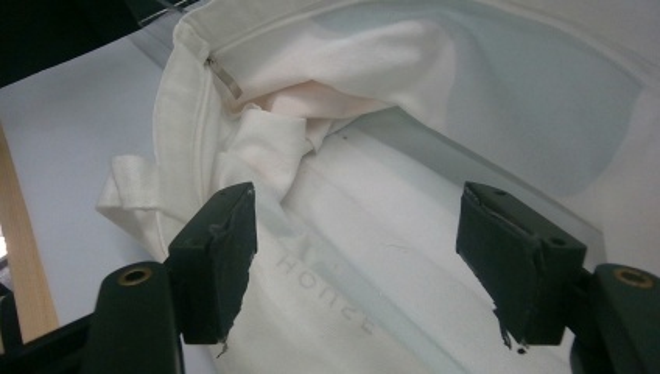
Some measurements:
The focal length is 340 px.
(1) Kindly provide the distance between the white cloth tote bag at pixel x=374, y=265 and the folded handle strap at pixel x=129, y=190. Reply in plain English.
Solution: The distance from the white cloth tote bag at pixel x=374, y=265 to the folded handle strap at pixel x=129, y=190 is 132 millimetres.
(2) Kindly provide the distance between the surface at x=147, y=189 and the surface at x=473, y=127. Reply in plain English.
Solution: The distance from the surface at x=147, y=189 to the surface at x=473, y=127 is 177 millimetres.
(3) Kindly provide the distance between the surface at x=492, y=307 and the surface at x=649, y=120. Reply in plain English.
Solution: The distance from the surface at x=492, y=307 to the surface at x=649, y=120 is 107 millimetres.
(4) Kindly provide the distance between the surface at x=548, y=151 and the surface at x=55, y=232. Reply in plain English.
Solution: The distance from the surface at x=548, y=151 to the surface at x=55, y=232 is 336 millimetres.
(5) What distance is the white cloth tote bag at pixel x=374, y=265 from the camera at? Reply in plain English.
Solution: Measured from the camera, the white cloth tote bag at pixel x=374, y=265 is 199 millimetres away.
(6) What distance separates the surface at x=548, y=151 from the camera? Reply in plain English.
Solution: The surface at x=548, y=151 appears at a camera distance of 185 millimetres.
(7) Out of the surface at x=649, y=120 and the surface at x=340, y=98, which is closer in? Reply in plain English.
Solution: For the surface at x=649, y=120 versus the surface at x=340, y=98, closer to the camera is the surface at x=649, y=120.
